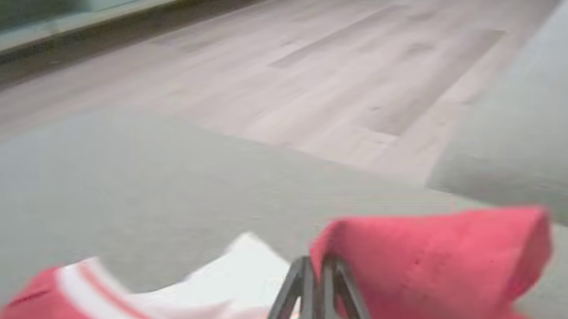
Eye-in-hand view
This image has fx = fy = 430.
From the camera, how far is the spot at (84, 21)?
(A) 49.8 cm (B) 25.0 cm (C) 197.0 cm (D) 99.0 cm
(C) 197.0 cm

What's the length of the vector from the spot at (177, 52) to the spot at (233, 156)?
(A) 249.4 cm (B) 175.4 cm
(B) 175.4 cm

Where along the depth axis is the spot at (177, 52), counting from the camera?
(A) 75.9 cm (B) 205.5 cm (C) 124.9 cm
(B) 205.5 cm

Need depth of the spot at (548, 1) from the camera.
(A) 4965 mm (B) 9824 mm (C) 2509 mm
(C) 2509 mm

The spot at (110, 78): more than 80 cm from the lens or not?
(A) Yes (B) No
(A) Yes

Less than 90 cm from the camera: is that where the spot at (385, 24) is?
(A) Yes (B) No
(B) No

